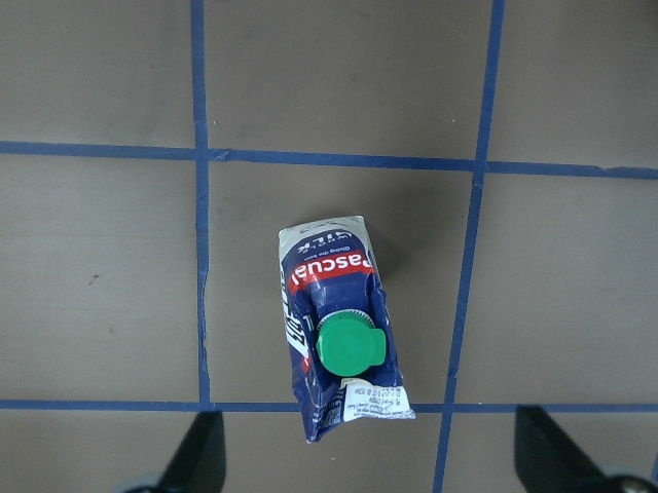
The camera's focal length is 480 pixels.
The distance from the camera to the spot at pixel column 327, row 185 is 409 mm.
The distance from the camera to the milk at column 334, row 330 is 240 mm.
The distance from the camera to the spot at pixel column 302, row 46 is 379 mm.
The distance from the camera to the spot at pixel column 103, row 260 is 415 mm.
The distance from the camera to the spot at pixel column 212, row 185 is 404 mm.
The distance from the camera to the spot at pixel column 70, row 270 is 416 mm.
